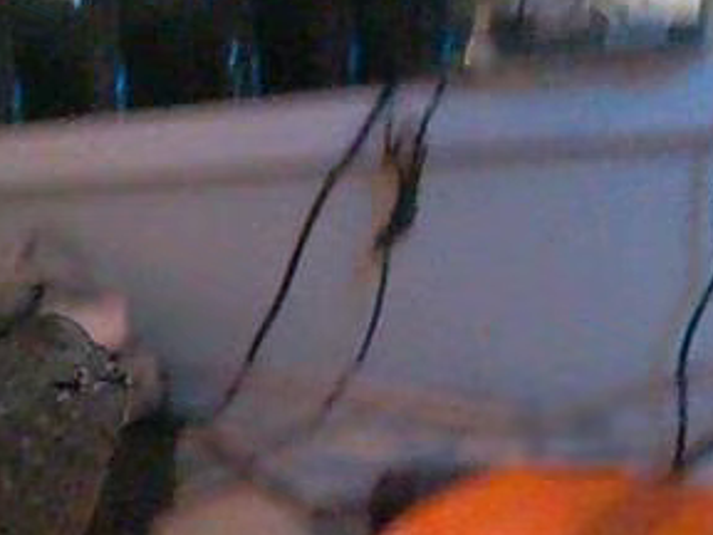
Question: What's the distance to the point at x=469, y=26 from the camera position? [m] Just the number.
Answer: 0.576

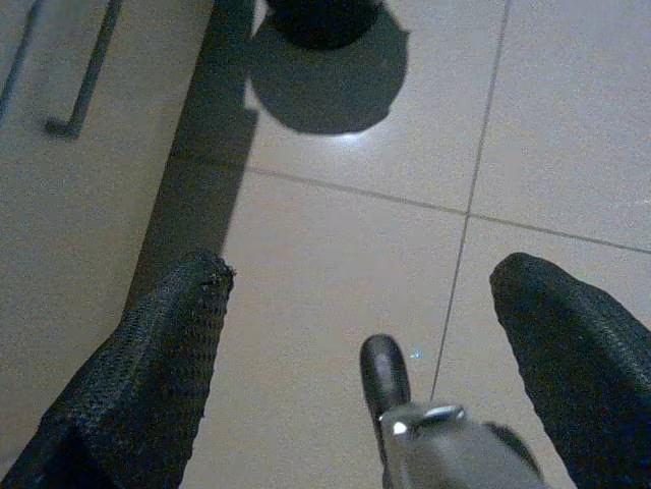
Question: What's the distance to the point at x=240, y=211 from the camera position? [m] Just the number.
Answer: 0.679

